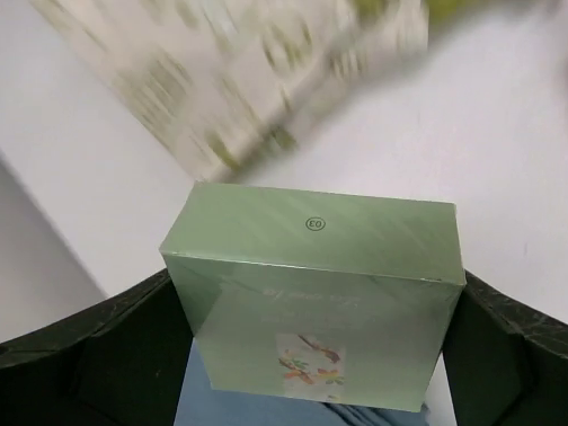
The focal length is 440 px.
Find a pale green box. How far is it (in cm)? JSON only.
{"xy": [313, 294], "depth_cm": 11.6}
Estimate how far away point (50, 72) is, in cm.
36.6
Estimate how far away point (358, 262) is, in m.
0.110
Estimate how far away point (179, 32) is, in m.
0.277
